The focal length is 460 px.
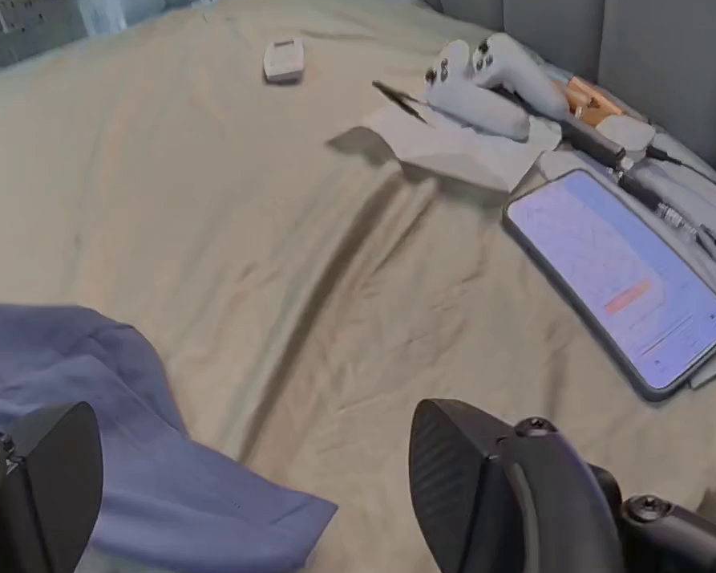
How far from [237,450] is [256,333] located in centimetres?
7.2

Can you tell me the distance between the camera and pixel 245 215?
12.78 inches

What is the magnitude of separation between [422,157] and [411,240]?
0.282 ft

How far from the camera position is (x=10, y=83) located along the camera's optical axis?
647mm

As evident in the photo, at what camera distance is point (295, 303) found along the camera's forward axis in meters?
0.265

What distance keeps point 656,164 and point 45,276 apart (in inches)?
19.70

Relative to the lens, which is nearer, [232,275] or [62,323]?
[62,323]

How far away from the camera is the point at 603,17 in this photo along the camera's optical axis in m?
0.371

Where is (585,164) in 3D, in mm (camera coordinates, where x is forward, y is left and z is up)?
(336, -188, 89)

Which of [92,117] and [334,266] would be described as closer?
[334,266]

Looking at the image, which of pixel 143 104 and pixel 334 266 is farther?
pixel 143 104

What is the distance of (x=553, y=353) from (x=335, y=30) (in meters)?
0.554

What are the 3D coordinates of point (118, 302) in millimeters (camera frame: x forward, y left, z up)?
(270, 155, -15)

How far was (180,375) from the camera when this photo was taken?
0.235 meters

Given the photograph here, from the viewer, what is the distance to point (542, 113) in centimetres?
39.4

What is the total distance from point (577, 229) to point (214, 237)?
25.3 cm

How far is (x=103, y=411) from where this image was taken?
0.195m

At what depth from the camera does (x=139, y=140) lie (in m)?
0.416

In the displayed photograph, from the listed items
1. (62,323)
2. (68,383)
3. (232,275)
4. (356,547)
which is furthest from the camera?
(232,275)

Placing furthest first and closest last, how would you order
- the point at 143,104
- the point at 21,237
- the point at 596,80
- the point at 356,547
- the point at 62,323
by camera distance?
the point at 143,104 → the point at 596,80 → the point at 21,237 → the point at 62,323 → the point at 356,547

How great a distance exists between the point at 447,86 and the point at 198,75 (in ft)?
1.096

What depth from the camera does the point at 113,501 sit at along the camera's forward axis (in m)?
0.157

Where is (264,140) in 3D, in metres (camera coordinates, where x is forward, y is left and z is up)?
(0.396, 0.084, 0.133)
